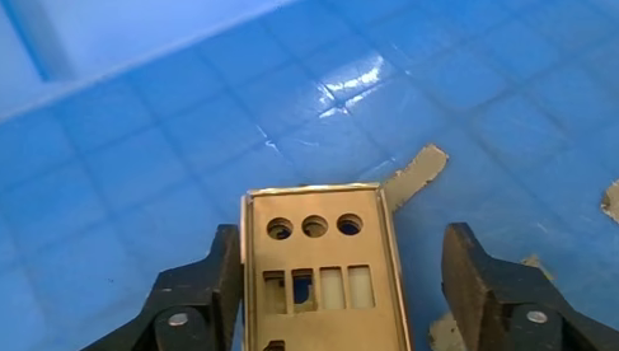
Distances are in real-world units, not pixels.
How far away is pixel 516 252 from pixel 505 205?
18mm

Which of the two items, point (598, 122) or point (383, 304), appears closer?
point (383, 304)

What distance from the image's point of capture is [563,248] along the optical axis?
0.173 m

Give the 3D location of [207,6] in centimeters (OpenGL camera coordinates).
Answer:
(-4.0, 6.6, -22.5)

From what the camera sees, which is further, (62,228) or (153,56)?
(153,56)

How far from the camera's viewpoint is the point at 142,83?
8.50 inches

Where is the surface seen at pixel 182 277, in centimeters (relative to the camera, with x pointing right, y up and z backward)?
(-3.1, -2.5, -13.4)

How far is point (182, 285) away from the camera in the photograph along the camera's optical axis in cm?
13.0

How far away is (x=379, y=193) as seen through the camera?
178 mm

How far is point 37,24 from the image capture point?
19.1 centimetres

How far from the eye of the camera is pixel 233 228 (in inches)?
6.39

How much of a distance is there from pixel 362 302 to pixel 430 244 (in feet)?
0.100

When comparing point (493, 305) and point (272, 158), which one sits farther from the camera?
point (272, 158)

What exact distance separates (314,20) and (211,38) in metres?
0.043

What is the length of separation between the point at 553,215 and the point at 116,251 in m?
0.141

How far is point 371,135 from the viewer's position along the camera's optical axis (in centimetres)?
20.1

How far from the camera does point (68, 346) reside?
0.153 metres

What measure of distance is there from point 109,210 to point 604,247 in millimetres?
159

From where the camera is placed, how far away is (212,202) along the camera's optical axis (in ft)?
0.600

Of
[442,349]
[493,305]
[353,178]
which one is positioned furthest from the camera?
[353,178]

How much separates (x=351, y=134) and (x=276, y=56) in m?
0.049

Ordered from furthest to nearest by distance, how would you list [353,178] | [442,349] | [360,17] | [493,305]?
1. [360,17]
2. [353,178]
3. [442,349]
4. [493,305]

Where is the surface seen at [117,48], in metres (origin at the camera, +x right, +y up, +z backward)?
(-0.073, 0.048, -0.214)
